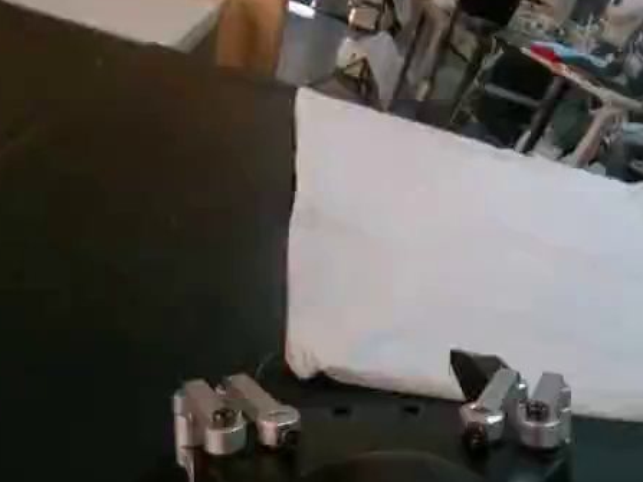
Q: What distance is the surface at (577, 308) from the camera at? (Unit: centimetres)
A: 38.4 cm
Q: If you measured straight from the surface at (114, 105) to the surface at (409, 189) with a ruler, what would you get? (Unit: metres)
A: 0.324 m
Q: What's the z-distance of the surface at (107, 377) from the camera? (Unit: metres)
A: 0.243 m
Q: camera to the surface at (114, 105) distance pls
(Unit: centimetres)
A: 51.2 cm
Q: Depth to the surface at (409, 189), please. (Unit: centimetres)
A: 49.8 cm
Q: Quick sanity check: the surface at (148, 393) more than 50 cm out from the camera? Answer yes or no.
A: no
